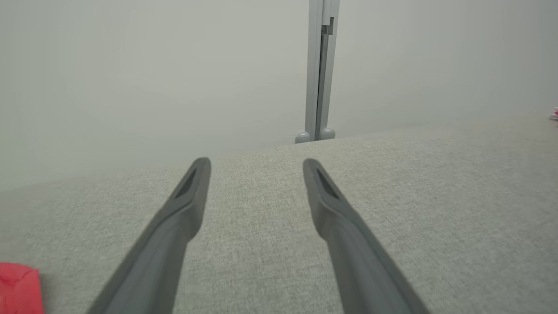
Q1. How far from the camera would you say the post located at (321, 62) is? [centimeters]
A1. 56.2 cm

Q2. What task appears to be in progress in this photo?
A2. Possibly approaching an object to grasp

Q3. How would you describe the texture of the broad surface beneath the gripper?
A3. The surface has a fine, speckled, fabric-like texture.

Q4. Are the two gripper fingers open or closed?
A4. The gripper fingers are open, with a gap between them.

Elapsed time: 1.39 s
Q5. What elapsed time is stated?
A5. The stated elapsed time is 1.39 s.

